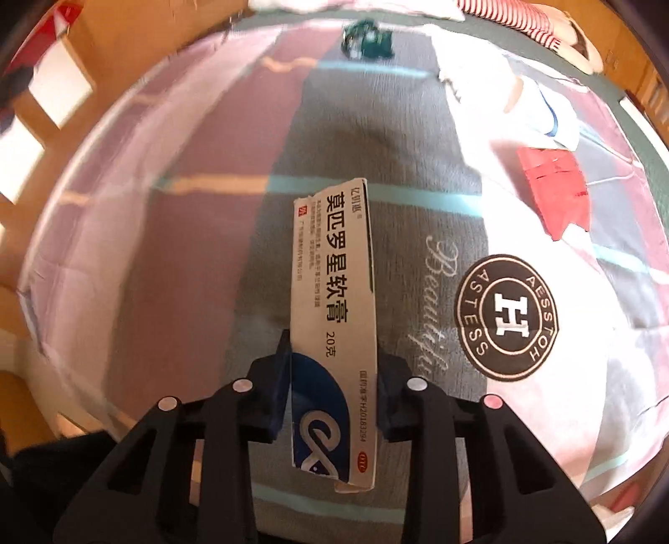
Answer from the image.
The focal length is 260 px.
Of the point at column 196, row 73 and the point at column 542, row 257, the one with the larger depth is the point at column 196, row 73.
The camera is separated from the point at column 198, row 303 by 150 millimetres.
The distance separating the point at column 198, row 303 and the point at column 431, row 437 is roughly 149 millimetres.
